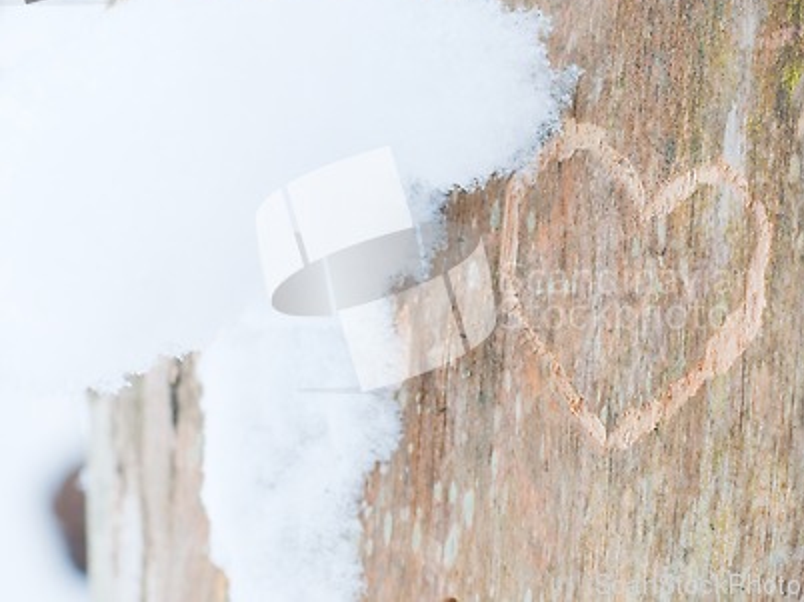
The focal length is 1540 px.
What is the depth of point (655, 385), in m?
0.404
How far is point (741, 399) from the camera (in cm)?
39.7
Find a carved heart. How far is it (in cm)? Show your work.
Location: (645, 209)
Endpoints: (601, 129), (665, 417)
Span in the image = sqrt((665 - 601)**2 + (417 - 129)**2) = 295 px
Real span ~ 7.7 cm
Depth = focal length * real span / span in the image = 1540 * 7.7 / 295 = 40.2 cm
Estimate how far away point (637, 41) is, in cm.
40.6
